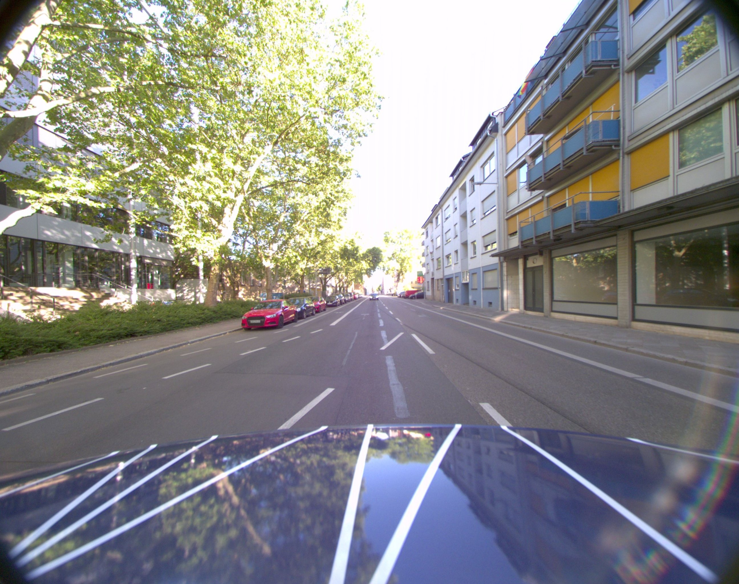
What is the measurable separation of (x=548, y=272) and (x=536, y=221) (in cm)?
293

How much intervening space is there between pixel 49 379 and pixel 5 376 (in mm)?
1066

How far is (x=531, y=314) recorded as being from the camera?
47.4ft

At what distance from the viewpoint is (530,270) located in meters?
14.6

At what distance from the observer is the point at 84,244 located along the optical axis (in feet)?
63.2

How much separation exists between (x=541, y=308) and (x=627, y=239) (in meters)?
5.38

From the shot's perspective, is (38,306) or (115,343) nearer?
(115,343)

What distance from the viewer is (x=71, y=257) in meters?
19.3

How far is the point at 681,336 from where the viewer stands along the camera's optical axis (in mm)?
7405

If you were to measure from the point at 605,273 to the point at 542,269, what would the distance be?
2.70m

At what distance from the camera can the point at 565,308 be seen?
12.0 m

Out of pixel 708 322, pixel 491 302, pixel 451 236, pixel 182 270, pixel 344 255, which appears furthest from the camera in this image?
pixel 182 270

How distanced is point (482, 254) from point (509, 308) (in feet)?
18.2

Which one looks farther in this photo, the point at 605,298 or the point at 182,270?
the point at 182,270

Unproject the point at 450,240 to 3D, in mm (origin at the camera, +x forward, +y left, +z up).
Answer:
(30332, -9230, 6345)

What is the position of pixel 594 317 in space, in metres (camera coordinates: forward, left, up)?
(10.36, -8.94, -0.91)

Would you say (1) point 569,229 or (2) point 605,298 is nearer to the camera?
(1) point 569,229

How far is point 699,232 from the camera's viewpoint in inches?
274

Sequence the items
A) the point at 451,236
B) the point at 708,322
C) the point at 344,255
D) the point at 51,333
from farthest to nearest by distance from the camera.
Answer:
1. the point at 344,255
2. the point at 451,236
3. the point at 51,333
4. the point at 708,322

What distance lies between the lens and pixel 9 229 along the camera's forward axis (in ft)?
21.7

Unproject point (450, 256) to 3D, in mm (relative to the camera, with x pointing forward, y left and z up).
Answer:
(30417, -9362, 4532)

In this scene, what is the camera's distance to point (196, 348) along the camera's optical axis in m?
9.10

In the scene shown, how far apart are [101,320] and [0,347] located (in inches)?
134
